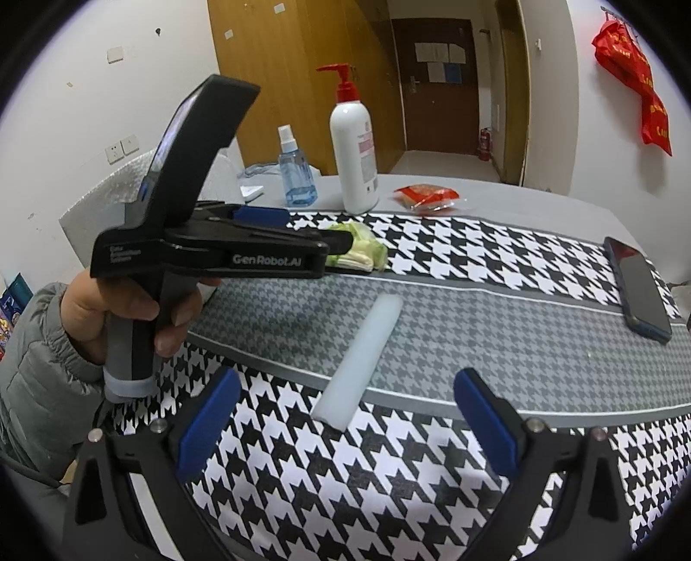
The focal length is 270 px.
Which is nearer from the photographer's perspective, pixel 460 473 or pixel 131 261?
pixel 131 261

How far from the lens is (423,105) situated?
2809 mm

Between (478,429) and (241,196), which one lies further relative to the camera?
(241,196)

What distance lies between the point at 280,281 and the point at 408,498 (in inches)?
8.47

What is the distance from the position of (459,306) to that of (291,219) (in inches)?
10.12

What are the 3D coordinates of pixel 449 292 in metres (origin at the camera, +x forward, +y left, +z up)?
(0.211, -0.087, 0.001)

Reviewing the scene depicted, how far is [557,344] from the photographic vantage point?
0.498ft

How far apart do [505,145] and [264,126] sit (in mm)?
2229

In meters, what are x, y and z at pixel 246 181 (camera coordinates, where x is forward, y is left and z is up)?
(1.387, 0.592, 0.665)

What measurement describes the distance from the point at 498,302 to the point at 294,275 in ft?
0.537

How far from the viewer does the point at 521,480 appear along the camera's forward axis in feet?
0.140

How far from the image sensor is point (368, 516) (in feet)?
0.331

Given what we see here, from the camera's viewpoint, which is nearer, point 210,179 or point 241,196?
point 210,179

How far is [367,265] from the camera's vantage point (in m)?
0.237

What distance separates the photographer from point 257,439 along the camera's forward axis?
14.2cm

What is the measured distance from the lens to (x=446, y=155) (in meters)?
3.071

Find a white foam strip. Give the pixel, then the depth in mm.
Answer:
[360,356], 167 mm

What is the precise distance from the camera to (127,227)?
0.082m
